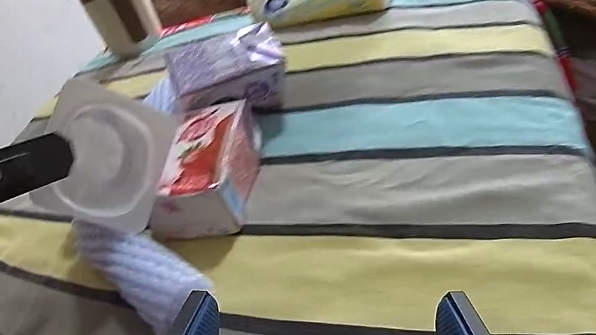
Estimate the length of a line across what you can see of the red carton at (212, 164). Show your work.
True size ≈ 7.9 cm
Opposite edges: (190, 239), (232, 101)
Size in pixels = √((232 − 190)² + (239 − 101)²) = 144 px
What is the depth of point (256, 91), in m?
0.263
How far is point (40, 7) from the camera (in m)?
1.062
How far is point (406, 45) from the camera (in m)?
0.303
